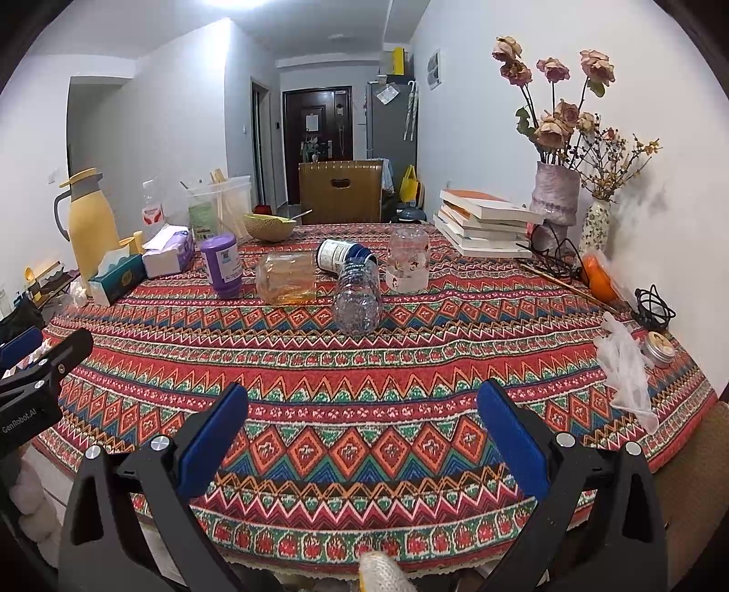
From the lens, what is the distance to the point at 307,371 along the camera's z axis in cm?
29.6

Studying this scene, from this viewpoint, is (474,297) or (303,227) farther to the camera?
(303,227)

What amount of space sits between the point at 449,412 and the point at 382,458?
0.080 metres

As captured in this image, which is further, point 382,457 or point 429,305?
point 429,305

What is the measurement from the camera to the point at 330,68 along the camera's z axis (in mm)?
3442

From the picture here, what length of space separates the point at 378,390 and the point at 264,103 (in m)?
4.400

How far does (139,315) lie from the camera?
0.388 meters

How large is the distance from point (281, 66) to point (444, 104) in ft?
11.210

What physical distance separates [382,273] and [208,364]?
12.96 inches

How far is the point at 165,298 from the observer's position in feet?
1.432

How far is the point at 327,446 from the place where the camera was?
8.53 inches

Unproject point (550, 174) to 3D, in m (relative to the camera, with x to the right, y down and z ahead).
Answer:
(0.449, -0.304, 0.511)

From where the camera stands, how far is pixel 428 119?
212.6 cm

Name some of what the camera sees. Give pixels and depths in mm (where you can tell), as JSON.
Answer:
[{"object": "amber see-through cup", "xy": [286, 278]}, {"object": "clear plastic bottle", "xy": [358, 296]}, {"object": "purple cup", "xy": [222, 264], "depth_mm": 395}, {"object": "patterned clear glass", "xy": [408, 264]}, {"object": "blue-white can", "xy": [339, 255], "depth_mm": 454}, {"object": "cable", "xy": [654, 310]}]

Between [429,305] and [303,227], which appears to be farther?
[303,227]

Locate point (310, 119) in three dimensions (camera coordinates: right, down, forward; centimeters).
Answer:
(-87.6, -306.8, 395.3)

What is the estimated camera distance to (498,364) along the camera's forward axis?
0.965ft

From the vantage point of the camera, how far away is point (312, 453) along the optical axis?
0.687ft
